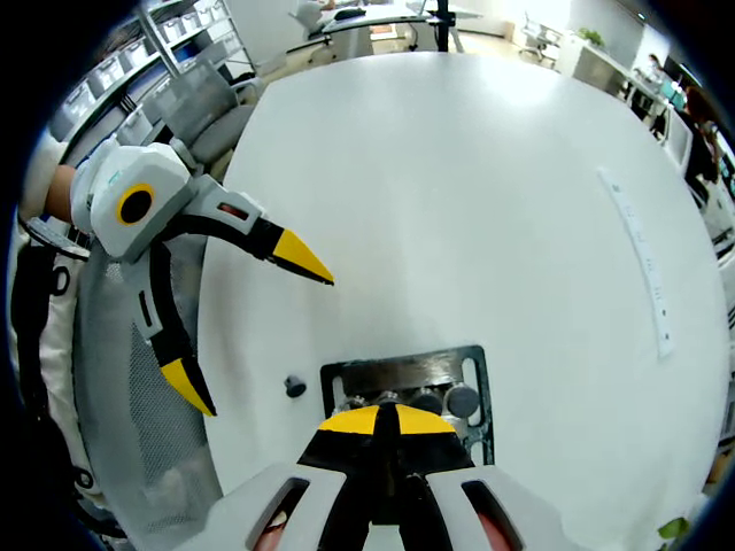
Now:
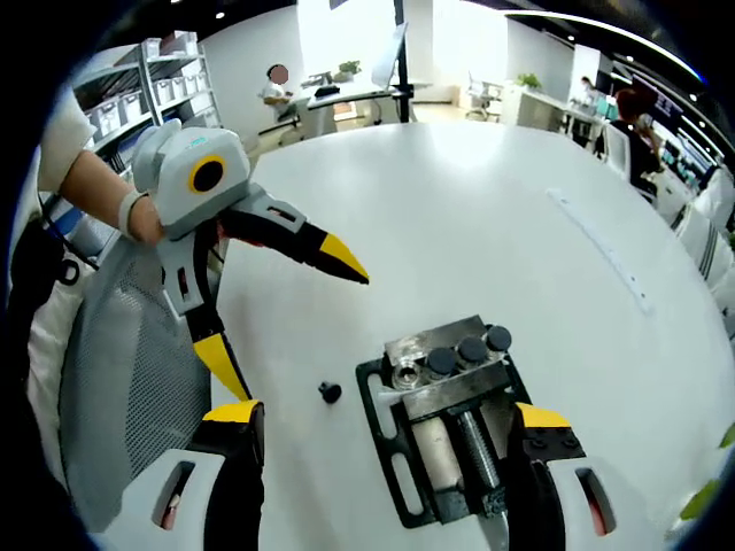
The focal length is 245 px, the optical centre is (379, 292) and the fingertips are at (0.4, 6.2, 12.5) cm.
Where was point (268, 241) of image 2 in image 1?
[226, 238]
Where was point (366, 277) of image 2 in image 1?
[330, 279]
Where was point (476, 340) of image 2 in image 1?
[435, 398]
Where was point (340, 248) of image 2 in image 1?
[298, 248]
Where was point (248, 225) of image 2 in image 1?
[202, 226]
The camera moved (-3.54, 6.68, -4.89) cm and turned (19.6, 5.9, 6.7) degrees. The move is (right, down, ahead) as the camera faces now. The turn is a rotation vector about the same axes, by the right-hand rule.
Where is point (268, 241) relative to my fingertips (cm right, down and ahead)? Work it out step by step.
Match in image 1: (226, 238)
Lens distortion: significant, but it mostly cancels in the depth
Corrected for the turn = (226, 238) rotated by (-19.6, -5.9, -6.7) degrees = (188, 343)
Parallax in y = 343 - 241 = 102 px
Pixels from centre = 343 - 292 = 51 px
Depth = (focal length · move down - pixels from centre · move ahead) / parallax = (245 · 6.68 - 51 · (-4.89)) / 102 = (1636.6 - (-249.39)) / 102 = 1885.99 / 102 = 18.5 cm
Right of the camera ≈ -9.2 cm
Down from the camera ≈ -4.2 cm
Offset = (right, down, depth) - fingertips = (-9.2, -4.2, 18.5) - (0.4, 6.2, 12.5) = (-9.6, -10.4, 6.0) cm
Would the fingertips close on that exact spot? no
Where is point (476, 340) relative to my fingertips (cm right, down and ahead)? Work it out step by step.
Match in image 1: (435, 398)
Lens distortion: small
Corrected for the turn = (435, 398) rotated by (-19.6, -5.9, -6.7) degrees = (439, 507)
Parallax in y = 507 - 340 = 167 px
Pixels from centre = 507 - 292 = 215 px
Depth = (focal length · move down - pixels from centre · move ahead) / parallax = (245 · 6.68 - 215 · (-4.89)) / 167 = (1636.6 - (-1051.35)) / 167 = 2687.95 / 167 = 16.1 cm
Right of the camera ≈ 6.8 cm
Down from the camera ≈ 3.4 cm
Offset = (right, down, depth) - fingertips = (6.8, 3.4, 16.1) - (0.4, 6.2, 12.5) = (6.4, -2.8, 3.6) cm
Would the fingertips close on that exact spot? no
